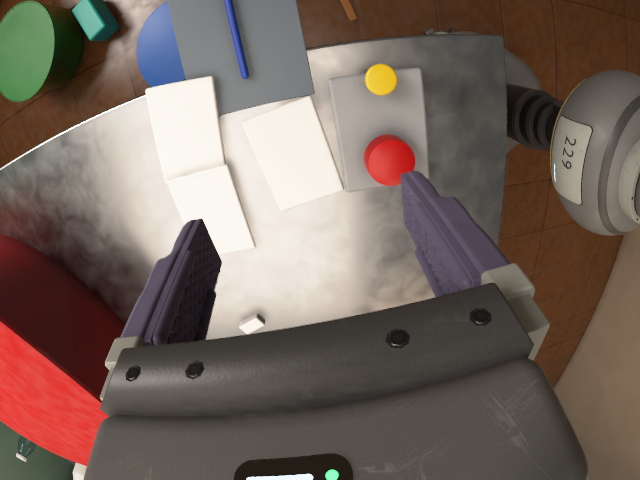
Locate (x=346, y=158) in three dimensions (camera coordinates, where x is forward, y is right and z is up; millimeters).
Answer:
(473, 40, 122)

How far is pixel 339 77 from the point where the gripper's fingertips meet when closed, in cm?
34.0

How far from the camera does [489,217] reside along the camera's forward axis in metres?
0.560

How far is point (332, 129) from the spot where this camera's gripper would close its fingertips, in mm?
351

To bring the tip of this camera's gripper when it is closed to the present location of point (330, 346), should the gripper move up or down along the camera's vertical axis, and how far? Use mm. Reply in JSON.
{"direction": "down", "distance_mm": 31}

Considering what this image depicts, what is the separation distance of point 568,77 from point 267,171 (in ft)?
4.960

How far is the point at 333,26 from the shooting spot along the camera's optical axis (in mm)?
985

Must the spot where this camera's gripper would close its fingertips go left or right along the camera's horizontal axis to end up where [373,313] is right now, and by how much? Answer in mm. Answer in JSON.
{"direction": "right", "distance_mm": 19}

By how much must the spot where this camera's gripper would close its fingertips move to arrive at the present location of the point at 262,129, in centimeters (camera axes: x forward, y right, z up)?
(29.9, -7.7, 15.3)

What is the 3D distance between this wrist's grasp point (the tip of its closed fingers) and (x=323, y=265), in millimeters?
444

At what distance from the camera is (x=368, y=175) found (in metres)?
0.489

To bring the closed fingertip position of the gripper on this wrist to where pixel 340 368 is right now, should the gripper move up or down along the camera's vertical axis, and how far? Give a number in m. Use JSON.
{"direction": "down", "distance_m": 0.033}

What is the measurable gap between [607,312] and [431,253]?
9.229 feet

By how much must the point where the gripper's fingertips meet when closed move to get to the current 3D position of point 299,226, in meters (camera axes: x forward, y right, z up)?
(0.396, -0.028, 0.014)

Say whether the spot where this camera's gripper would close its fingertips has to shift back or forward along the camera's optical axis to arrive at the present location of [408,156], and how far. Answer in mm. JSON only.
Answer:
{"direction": "forward", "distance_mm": 284}

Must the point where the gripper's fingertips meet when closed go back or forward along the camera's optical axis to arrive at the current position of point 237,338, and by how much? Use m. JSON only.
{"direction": "back", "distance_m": 0.085}

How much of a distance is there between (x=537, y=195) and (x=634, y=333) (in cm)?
145.3

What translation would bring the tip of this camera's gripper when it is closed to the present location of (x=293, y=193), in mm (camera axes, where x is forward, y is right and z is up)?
(355, -35, 64)

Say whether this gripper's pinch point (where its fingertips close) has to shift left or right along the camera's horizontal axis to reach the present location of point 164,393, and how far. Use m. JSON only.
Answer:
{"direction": "left", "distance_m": 0.026}

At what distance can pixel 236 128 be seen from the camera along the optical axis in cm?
45.6
